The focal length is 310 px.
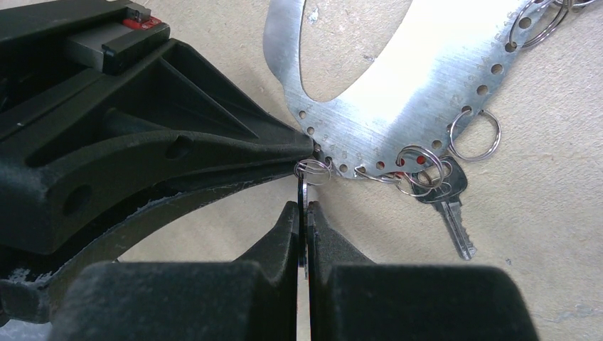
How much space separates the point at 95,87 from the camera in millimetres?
87

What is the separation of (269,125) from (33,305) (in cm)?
10.6

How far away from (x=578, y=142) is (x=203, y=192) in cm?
15.4

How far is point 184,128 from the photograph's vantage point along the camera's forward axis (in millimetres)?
115

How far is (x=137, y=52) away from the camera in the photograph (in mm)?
105

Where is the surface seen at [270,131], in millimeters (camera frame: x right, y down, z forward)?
(-17, -21, 146)

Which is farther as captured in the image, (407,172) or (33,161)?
(407,172)

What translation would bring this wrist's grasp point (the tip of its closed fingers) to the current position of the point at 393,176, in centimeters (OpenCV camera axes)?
(4.5, -1.5, 0.6)

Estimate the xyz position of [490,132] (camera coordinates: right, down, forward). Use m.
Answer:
(0.082, -0.019, 0.137)

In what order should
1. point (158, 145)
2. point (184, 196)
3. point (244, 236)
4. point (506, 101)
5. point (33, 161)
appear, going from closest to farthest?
point (33, 161) < point (158, 145) < point (184, 196) < point (506, 101) < point (244, 236)

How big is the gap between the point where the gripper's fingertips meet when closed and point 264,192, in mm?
42

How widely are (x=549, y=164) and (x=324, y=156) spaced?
10.1 cm

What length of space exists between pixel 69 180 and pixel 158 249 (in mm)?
179

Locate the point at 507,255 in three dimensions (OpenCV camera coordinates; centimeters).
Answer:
(9.4, 3.7, 14.4)

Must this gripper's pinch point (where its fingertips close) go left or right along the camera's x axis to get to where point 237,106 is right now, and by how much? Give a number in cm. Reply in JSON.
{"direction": "left", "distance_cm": 3.2}

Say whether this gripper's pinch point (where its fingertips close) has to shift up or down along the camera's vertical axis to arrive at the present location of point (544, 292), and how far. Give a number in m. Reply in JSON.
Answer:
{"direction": "down", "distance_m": 0.039}

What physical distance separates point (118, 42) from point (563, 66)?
0.166m

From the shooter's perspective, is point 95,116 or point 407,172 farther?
point 407,172

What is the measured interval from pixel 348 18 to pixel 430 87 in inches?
2.04

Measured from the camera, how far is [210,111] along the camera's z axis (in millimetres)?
126

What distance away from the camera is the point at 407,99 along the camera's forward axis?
146 mm

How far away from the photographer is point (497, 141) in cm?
13.6

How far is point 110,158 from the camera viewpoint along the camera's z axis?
72 mm

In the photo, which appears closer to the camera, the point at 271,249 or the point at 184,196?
the point at 271,249

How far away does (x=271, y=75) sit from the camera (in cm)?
16.8

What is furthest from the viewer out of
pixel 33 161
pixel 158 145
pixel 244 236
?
pixel 244 236

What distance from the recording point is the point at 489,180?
141 mm
